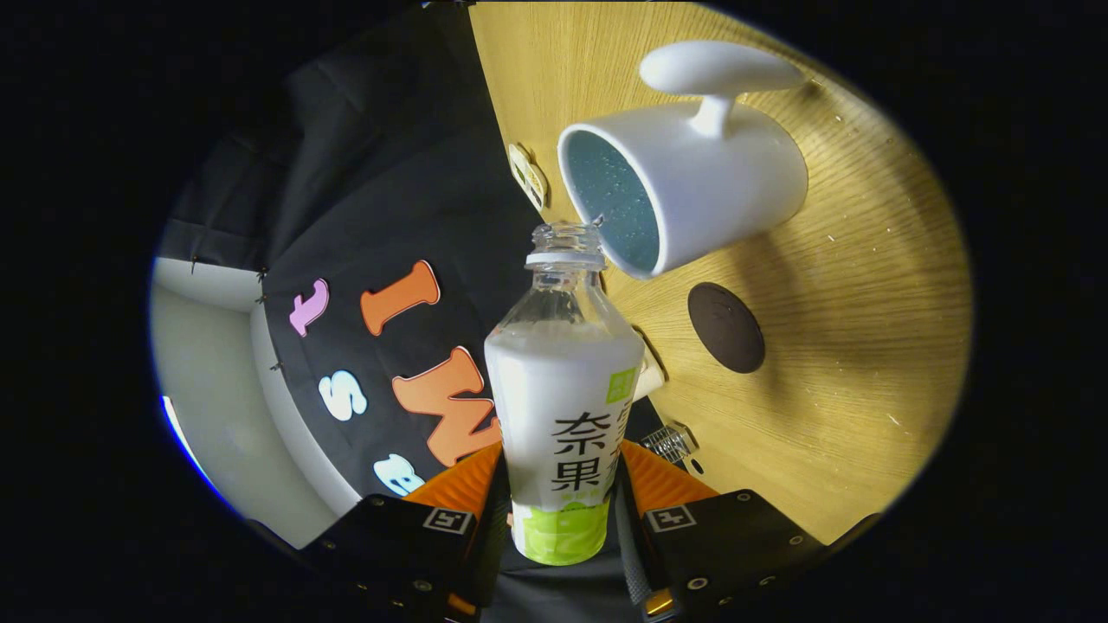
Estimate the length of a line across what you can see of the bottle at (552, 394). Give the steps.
True span ≈ 5.2 cm
Endpoints: (495, 404), (640, 381)
Apparent span = √((640 - 495)² + (404 - 381)²) = 147 px
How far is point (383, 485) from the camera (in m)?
0.747
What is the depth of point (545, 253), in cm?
9.5
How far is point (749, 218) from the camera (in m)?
0.077
